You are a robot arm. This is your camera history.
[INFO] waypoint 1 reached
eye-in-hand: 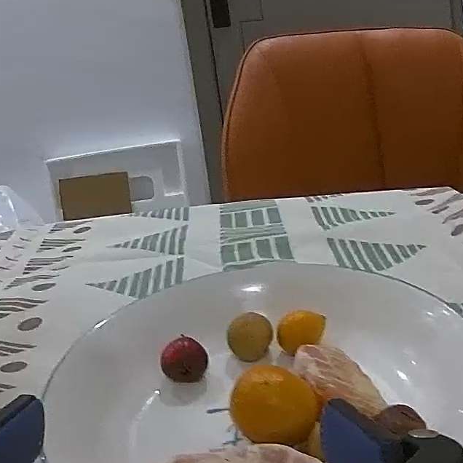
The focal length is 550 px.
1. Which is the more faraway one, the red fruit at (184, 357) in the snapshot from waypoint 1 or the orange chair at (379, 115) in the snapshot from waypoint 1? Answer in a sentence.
Of the red fruit at (184, 357) in the snapshot from waypoint 1 and the orange chair at (379, 115) in the snapshot from waypoint 1, the one farther from the camera is the orange chair.
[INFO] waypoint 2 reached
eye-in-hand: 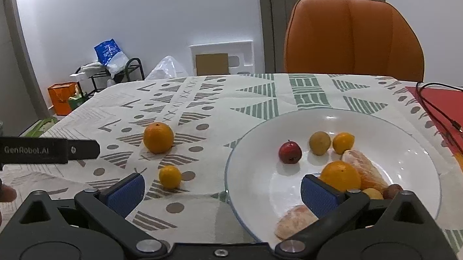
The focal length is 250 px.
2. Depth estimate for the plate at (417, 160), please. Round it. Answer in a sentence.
The plate at (417, 160) sits 18 centimetres from the camera.
